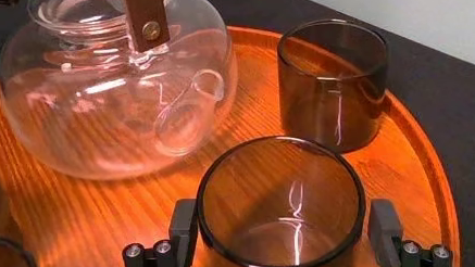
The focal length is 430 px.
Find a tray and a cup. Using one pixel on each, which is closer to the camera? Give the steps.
Tray: at (78, 223), depth ≈ 23.5 cm
Cup: at (333, 60), depth ≈ 28.4 cm
Compare the depths: 23.5 < 28.4
Closer to the camera: tray
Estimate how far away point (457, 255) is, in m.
0.199
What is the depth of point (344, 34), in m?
0.280
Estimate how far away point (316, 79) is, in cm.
24.1
